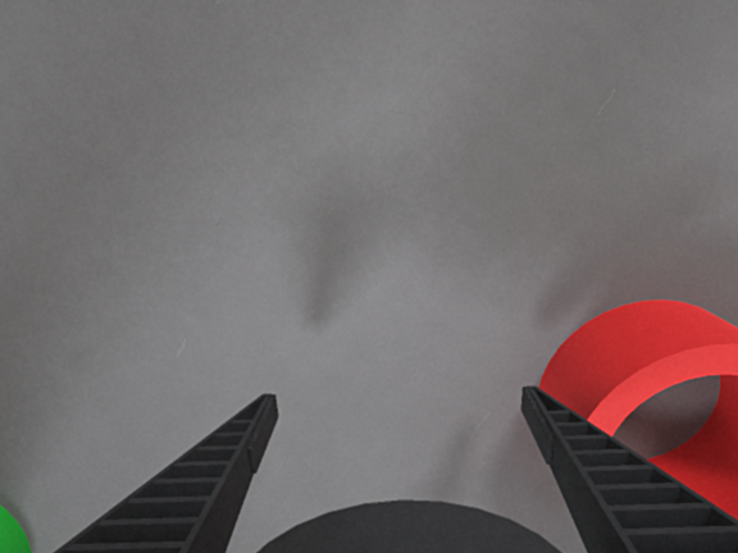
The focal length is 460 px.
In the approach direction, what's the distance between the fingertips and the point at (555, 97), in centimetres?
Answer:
3.7 cm
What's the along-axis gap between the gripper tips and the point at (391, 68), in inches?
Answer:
1.5 in
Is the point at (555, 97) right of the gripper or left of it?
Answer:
Right
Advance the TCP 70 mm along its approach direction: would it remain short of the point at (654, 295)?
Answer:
Nope
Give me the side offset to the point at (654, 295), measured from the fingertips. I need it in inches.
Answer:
Right: 4.5 in
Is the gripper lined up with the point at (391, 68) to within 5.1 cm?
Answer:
Nope
